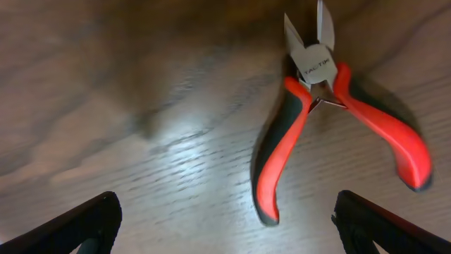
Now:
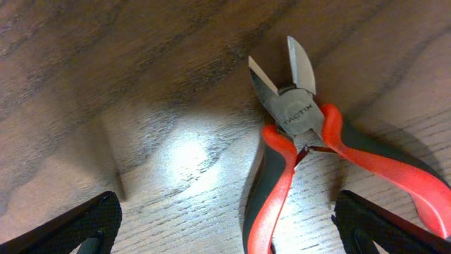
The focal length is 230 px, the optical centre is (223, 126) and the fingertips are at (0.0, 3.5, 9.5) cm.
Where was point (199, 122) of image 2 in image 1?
[232, 69]
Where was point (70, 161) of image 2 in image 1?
[112, 97]
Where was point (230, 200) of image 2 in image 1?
[245, 145]
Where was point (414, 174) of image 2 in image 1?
[400, 128]
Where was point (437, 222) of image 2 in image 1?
[412, 173]
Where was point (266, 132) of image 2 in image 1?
[288, 81]
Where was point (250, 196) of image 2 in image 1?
[263, 144]
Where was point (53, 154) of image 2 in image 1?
[98, 89]
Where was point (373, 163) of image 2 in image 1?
[371, 115]
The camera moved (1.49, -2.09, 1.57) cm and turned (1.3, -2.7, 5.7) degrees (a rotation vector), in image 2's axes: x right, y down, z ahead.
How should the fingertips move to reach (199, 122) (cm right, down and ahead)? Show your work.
Same point in image 1: (232, 69)
Lens distortion: small
Without the rotation = (232, 69) rotated by (-1.3, 2.7, -5.7) degrees = (237, 73)
Disparity in y = 73 - 122 = -49 px
Pixels from centre = 73 - 126 = -53 px
Depth = (focal length · move down - pixels from centre · move ahead) / disparity = (230 · (-2.09) - (-53) · 1.57) / (-49) = (-480.7 - (-83.21)) / (-49) = -397.49 / (-49) = 8.1 cm
Right of the camera = (x - centre x) · depth / focal length = (199 - 223) · 8.1 / 230 = -0.8 cm
Down from the camera = (y - centre y) · depth / focal length = (122 - 126) · 8.1 / 230 = -0.1 cm
From the fingertips = (right, down, depth) - fingertips = (-0.8, -0.1, 8.1) - (0.0, 3.5, 9.5) = (-0.8, -3.6, -1.4) cm
Between the fingers? no
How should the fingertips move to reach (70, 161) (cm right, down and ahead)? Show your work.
Same point in image 1: (112, 97)
Lens distortion: small
Without the rotation = (112, 97) rotated by (-1.3, 2.7, -5.7) degrees = (123, 113)
Disparity in x = 123 - 70 = 53 px
Pixels from centre = 123 - 223 = -100 px
Depth = (focal length · move right - pixels from centre · move ahead) / disparity = (230 · 1.49 - (-100) · 1.57) / 53 = (342.7 - (-157)) / 53 = 499.7 / 53 = 9.4 cm
Right of the camera = (x - centre x) · depth / focal length = (70 - 223) · 9.4 / 230 = -6.3 cm
Down from the camera = (y - centre y) · depth / focal length = (161 - 126) · 9.4 / 230 = 1.4 cm
From the fingertips = (right, down, depth) - fingertips = (-6.3, 1.4, 9.4) - (0.0, 3.5, 9.5) = (-6.3, -2.1, -0.1) cm
Between the fingers? no
